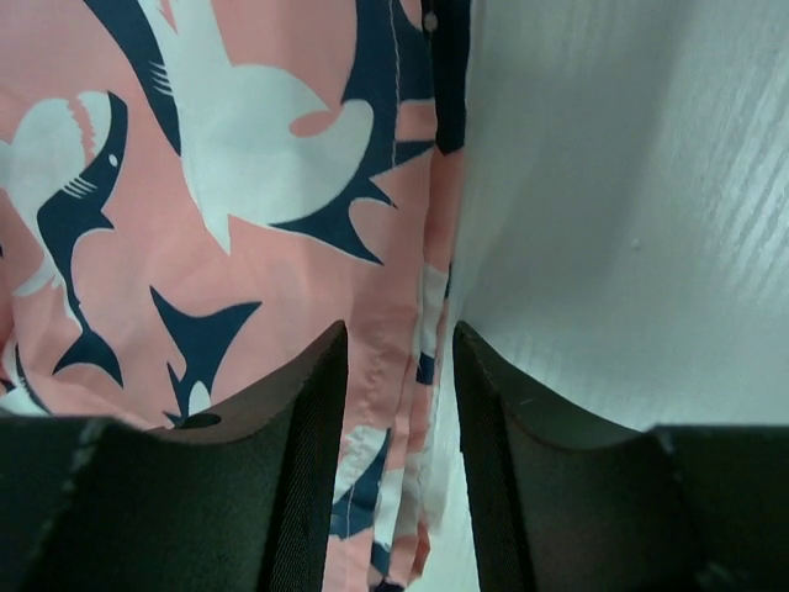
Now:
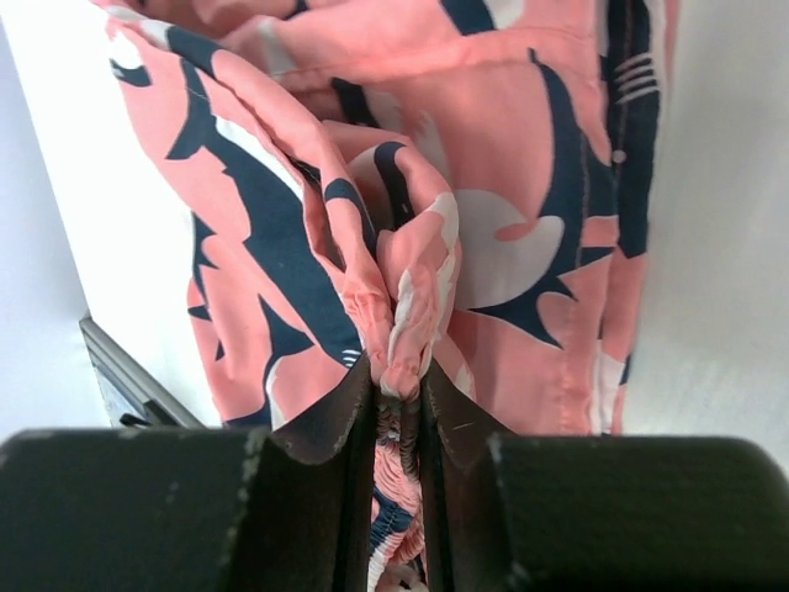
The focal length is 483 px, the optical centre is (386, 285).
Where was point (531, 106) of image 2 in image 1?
out of view
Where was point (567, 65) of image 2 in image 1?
out of view
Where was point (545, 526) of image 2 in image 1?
on the gripper
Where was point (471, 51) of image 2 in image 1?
out of view
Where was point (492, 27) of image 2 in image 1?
out of view
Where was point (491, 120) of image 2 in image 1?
out of view
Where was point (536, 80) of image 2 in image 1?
out of view
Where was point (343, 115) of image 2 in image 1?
out of view
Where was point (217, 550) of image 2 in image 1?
on the gripper
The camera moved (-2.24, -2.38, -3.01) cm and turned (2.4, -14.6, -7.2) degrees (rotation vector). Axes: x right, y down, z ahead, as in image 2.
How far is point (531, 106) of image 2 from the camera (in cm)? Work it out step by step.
Match in image 1: out of view, so can't triangulate
Depth ≈ 15.6 cm
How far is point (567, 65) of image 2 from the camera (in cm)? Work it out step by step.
Match in image 1: out of view, so can't triangulate
Depth ≈ 14.6 cm
